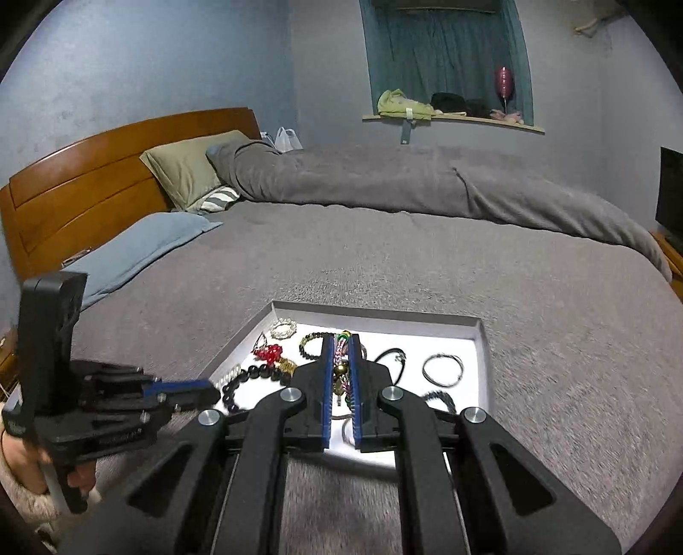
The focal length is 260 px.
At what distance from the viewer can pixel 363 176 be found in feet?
2.713

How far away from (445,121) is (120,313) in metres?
2.368

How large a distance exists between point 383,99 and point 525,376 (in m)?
2.376

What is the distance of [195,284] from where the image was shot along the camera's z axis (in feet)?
1.699

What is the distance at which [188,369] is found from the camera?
30.0 cm

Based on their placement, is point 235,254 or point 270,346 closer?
point 270,346

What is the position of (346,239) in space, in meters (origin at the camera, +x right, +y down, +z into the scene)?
(0.019, -0.096, 0.618)

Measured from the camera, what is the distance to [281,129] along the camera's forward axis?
1.928 meters

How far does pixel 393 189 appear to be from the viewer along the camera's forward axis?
760 millimetres

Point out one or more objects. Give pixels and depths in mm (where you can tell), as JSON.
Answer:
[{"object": "tray", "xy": [482, 341], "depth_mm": 259}, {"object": "wooden headboard", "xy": [86, 179]}, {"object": "pink cord bracelet", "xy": [340, 363]}]

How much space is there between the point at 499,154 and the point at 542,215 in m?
0.689

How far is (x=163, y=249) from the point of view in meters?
0.686

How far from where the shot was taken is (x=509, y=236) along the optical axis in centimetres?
54.4

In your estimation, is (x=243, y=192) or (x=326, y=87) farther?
(x=326, y=87)

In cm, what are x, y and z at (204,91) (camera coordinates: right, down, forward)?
(-88.3, -124.4, 122.3)

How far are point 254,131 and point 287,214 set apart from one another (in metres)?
1.214

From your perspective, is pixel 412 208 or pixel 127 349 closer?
pixel 127 349

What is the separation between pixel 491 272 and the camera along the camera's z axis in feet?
1.398
